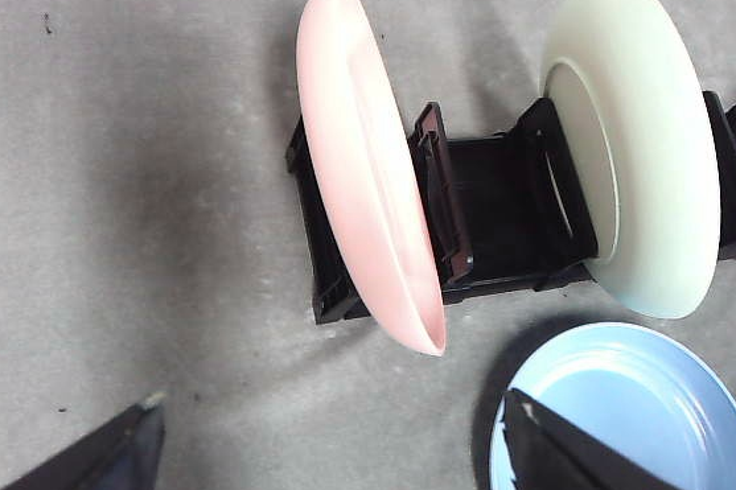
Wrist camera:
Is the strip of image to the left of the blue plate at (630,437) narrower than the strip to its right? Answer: no
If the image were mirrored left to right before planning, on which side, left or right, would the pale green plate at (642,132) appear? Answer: left
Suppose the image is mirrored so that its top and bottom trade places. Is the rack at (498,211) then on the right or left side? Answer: right
